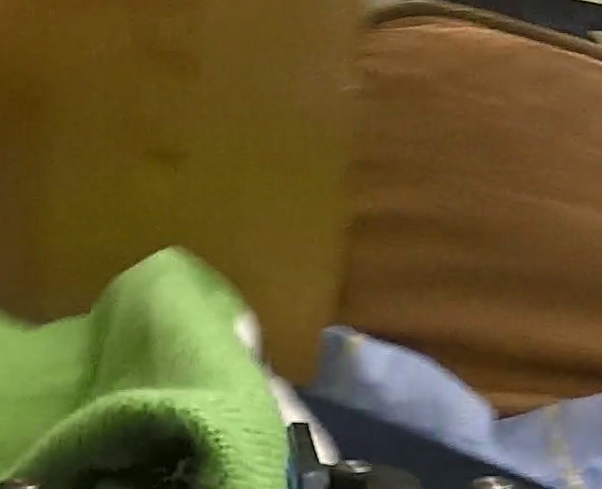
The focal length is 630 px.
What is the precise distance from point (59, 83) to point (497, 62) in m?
0.317

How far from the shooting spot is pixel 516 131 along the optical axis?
450mm

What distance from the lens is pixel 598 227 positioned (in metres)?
0.456

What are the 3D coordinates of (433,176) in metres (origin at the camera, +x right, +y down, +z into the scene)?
(0.097, -0.051, 0.463)

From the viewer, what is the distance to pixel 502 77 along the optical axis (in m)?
0.442

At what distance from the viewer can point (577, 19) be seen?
430 millimetres

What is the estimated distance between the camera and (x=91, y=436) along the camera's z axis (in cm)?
9.8

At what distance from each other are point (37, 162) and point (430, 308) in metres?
0.309

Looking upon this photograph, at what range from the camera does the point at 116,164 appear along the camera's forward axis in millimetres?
451

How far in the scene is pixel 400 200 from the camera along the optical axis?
46.8 cm

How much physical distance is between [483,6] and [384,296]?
8.95 inches

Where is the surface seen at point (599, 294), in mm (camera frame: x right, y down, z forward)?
(230, 35, 456)

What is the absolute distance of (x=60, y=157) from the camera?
447mm

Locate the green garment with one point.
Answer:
(98, 389)

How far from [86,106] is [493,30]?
0.300 metres

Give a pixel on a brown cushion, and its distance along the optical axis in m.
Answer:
(572, 217), 0.457 m
